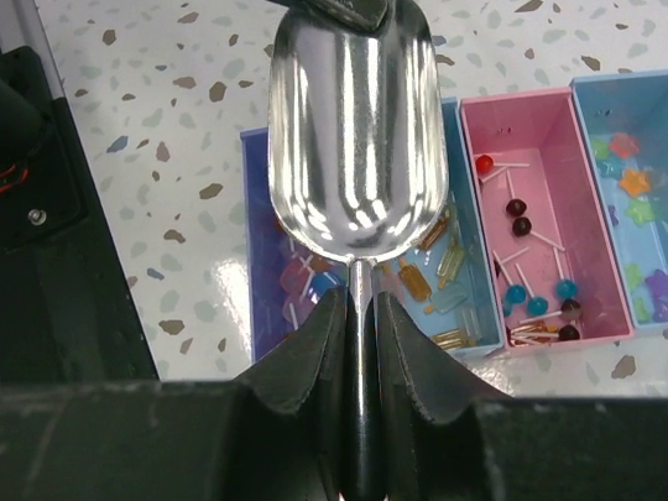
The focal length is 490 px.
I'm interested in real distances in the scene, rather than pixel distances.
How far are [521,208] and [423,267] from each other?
3.35 inches

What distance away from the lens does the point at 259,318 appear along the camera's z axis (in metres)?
0.309

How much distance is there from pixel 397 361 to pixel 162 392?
62mm

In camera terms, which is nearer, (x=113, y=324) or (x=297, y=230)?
(x=297, y=230)

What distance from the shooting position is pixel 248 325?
14.71 inches

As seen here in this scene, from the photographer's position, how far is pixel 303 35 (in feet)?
0.609

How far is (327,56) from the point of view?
18.1cm

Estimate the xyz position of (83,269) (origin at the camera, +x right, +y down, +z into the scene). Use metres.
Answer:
(-0.202, 0.015, 0.406)

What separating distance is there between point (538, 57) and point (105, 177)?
1.278ft

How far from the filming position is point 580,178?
1.003 ft

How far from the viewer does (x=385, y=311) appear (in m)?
0.125

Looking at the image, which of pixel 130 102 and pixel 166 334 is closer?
pixel 166 334

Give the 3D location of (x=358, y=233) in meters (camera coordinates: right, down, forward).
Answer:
(0.008, -0.006, 0.155)

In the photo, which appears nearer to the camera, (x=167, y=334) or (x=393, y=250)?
(x=393, y=250)

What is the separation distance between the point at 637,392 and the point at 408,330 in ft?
0.965

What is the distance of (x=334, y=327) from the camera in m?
0.112

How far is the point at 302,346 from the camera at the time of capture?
9.9 centimetres

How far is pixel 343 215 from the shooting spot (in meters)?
0.158

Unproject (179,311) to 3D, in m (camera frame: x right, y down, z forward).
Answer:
(-0.119, 0.047, 0.386)

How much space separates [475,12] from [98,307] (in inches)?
16.09

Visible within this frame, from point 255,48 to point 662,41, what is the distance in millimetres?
359

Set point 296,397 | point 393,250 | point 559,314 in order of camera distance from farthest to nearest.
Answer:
point 559,314 > point 393,250 > point 296,397

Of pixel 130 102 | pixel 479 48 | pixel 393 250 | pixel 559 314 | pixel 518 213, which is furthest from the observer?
pixel 130 102
